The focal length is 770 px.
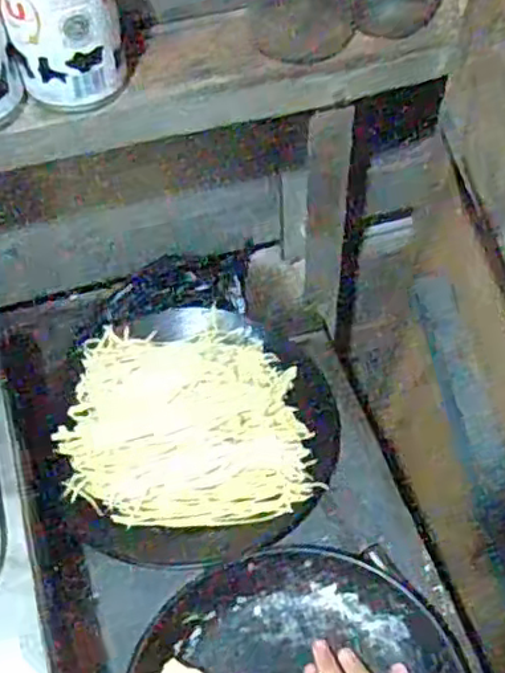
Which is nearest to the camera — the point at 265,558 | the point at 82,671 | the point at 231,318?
the point at 82,671

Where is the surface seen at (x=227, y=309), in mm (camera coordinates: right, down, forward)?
(-25, -26, 768)

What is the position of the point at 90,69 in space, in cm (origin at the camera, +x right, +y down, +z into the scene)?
(-10.8, -17.7, 52.6)

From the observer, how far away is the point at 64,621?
1.944 feet

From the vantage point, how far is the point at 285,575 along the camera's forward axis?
24.20 inches

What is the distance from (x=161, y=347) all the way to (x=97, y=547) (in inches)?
7.79

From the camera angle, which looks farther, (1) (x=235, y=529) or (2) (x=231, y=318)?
(2) (x=231, y=318)

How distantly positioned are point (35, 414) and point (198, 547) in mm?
196

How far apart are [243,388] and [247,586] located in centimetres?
18.6

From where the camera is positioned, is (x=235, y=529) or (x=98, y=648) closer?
(x=98, y=648)

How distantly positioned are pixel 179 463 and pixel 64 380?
0.443ft

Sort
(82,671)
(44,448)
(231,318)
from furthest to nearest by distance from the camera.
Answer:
1. (231,318)
2. (44,448)
3. (82,671)

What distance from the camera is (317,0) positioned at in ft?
1.836

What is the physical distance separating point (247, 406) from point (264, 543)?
0.443 feet

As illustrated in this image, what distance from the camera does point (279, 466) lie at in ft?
2.201

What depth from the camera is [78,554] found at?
2.075ft

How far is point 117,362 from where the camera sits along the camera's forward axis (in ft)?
2.390

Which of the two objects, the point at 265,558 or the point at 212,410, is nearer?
the point at 265,558

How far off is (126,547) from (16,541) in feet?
0.379

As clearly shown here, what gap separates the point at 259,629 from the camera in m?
0.598

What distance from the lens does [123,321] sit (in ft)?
2.470

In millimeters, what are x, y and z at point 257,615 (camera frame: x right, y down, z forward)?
(4, 225, 602)

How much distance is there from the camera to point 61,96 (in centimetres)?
54.0
